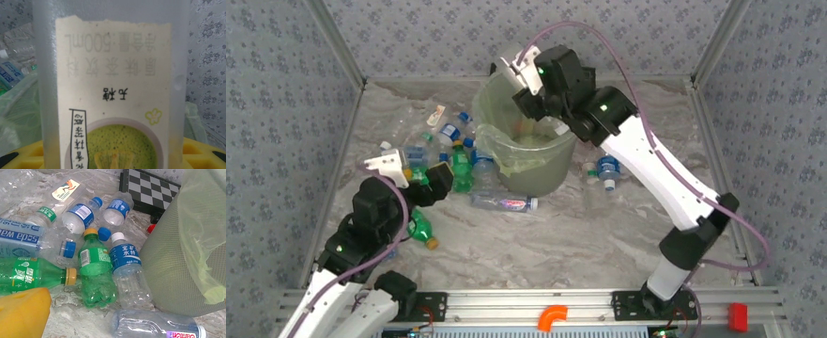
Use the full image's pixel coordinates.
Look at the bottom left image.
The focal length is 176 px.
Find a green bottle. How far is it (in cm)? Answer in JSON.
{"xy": [95, 273], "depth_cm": 31.1}
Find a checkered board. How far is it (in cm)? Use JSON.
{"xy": [151, 186], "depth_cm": 59.7}
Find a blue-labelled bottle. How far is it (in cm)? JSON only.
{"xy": [128, 273], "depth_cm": 33.5}
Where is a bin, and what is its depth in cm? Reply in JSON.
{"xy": [191, 257], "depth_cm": 23.9}
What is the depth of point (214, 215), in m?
0.192
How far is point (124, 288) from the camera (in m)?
0.324
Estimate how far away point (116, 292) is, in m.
0.319
